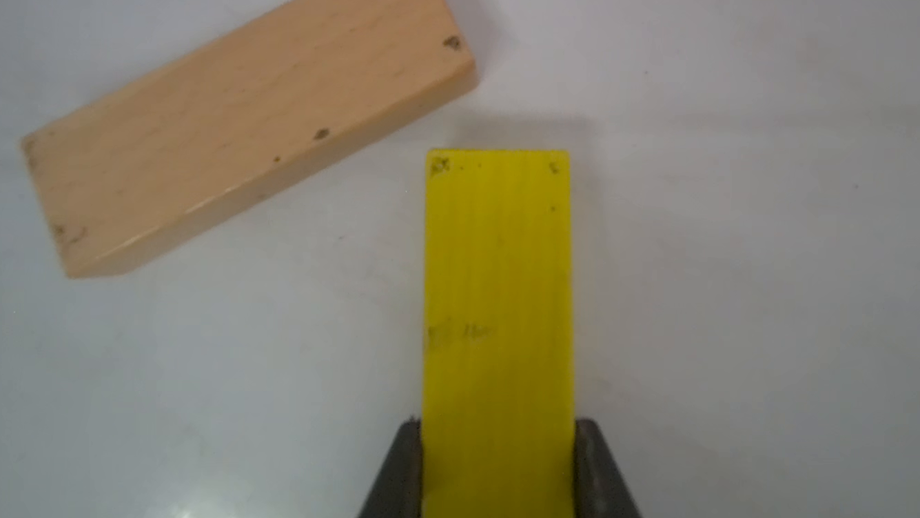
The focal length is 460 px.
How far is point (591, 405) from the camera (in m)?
0.098
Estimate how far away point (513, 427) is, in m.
0.083
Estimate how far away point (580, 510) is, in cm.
8.0
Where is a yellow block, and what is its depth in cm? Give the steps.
Pixel: (497, 379)
Edge pixels: (424, 386), (572, 386)
Apparent span = 572 - 424 = 148 px
Physical span ~ 2.7 cm
Depth = focal length * physical span / apparent span = 460 * 2.7 / 148 = 8.4 cm
